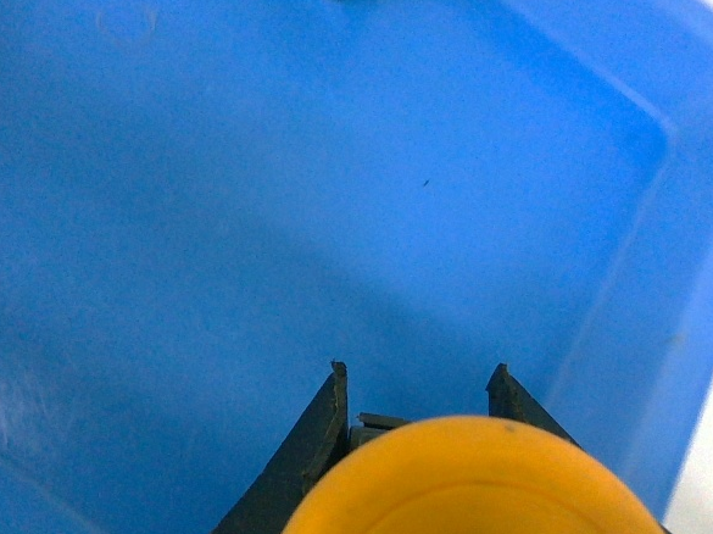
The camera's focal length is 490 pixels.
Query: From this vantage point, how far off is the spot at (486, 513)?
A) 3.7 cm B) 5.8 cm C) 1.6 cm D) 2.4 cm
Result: B
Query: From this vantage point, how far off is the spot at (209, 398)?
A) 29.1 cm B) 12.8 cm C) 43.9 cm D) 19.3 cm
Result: B
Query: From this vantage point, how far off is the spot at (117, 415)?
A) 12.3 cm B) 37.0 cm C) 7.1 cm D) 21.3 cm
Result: A
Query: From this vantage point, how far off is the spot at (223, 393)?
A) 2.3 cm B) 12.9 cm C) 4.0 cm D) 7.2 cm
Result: B
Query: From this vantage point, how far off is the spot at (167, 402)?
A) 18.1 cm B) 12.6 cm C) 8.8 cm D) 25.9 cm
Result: B
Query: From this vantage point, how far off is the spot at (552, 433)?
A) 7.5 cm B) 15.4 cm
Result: A
